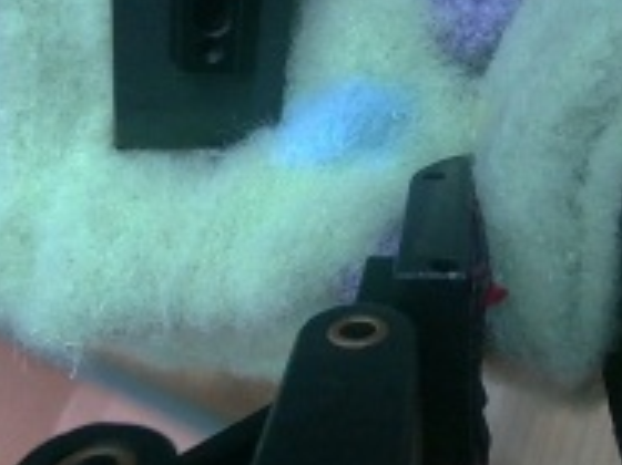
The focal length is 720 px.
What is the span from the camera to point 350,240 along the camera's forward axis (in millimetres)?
95

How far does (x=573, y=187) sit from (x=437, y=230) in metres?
0.020

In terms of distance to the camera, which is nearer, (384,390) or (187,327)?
(384,390)

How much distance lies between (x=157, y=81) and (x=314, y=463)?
0.182ft

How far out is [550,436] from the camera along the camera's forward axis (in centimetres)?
21.2

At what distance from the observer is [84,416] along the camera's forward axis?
1.028 ft

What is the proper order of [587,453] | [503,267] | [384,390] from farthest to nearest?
[587,453] → [503,267] → [384,390]

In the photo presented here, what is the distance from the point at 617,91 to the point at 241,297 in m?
0.054

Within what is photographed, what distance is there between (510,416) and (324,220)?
15.1 centimetres

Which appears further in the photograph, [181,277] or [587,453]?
[587,453]

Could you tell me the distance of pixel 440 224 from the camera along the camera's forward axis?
8.3 cm

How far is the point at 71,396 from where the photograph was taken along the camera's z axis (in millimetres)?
319

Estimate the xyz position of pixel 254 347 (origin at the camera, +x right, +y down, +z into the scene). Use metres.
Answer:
(-0.007, 0.015, 0.102)

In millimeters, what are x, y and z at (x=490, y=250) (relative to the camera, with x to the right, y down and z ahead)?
(23, 2, 89)

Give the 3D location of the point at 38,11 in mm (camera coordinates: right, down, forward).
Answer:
(-33, -28, 99)

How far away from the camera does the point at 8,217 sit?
0.101 meters

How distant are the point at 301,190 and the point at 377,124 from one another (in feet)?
0.048

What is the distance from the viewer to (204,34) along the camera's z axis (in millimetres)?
89

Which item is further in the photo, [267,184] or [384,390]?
[267,184]

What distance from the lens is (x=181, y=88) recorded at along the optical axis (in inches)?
3.72

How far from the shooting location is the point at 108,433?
0.068 metres

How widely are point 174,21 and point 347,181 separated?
2.9 cm

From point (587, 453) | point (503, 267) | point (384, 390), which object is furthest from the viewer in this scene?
point (587, 453)
